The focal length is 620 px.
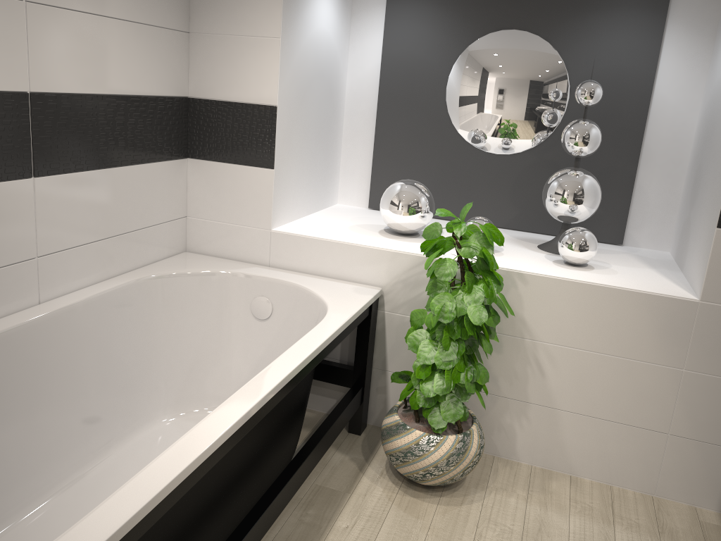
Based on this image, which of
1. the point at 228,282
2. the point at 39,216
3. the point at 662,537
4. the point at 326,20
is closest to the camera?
the point at 39,216

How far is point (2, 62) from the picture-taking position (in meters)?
1.92

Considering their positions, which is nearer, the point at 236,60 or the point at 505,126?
the point at 236,60

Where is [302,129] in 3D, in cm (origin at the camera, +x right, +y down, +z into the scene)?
(-28, -58, 302)

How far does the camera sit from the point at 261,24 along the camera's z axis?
8.76ft

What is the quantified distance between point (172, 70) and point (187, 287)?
3.10 ft

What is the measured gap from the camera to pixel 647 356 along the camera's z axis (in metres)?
2.44

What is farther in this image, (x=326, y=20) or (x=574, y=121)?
(x=326, y=20)

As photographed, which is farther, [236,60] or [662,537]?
[236,60]

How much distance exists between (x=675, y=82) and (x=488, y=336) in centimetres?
160

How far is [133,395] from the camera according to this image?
2585mm

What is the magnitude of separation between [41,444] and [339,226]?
156 cm

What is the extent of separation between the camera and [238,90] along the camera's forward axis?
2770mm

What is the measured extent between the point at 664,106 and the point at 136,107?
2412mm

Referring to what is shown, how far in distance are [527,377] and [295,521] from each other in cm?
110

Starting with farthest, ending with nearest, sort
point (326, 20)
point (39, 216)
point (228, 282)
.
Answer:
point (326, 20), point (228, 282), point (39, 216)

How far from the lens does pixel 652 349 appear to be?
2.43 metres

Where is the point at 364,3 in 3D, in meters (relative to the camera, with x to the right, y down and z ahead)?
(0.02, -1.32, 3.35)

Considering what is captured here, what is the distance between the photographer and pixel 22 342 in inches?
80.6

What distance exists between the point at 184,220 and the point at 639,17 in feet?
7.71

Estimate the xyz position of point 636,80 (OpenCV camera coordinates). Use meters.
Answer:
(1.32, -0.81, 2.98)

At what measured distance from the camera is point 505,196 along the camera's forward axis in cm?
330

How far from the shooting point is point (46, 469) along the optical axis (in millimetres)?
2168
